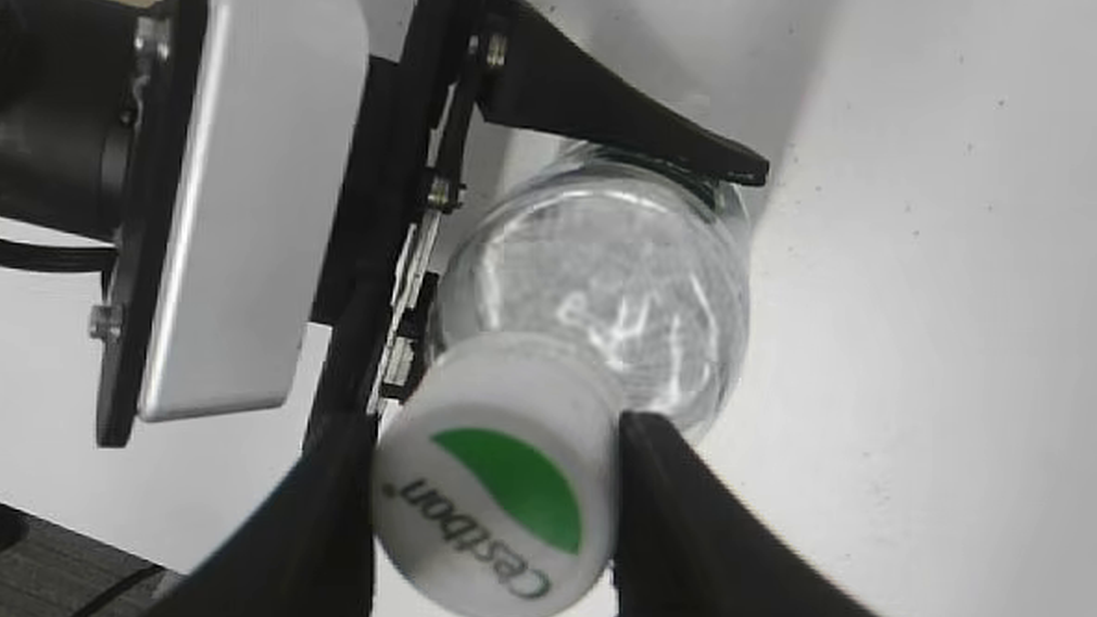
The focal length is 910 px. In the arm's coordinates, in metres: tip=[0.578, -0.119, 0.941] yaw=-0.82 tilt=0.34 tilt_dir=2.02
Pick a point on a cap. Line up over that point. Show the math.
Cap: at (495, 508)
Spot straight below the gripper: (499, 488)
Gap right in the image ~ 0.004 m
Gap up in the image ~ 0.006 m, ignoring height (the point only appears below the landing spot because of the viewpoint)
Image right, in the arm's axes = (cos(yaw), sin(yaw)) = (cos(-0.82), sin(-0.82)) = (0.682, -0.731)
Image up, in the arm's axes = (-sin(yaw), cos(yaw)) = (0.731, 0.682)
Move = gap right * image right + gap up * image up = 0.004 * (0.682, -0.731) + 0.006 * (0.731, 0.682) = (0.007, 0.001) m
Goal = tip + move = (0.578, -0.119) + (0.007, 0.001) = (0.585, -0.118) m
Length of the move = sqrt(0.007**2 + 0.001**2) = 0.007 m
Lined up before moving (within 0.02 m)? 0.007 < 0.02, so yes
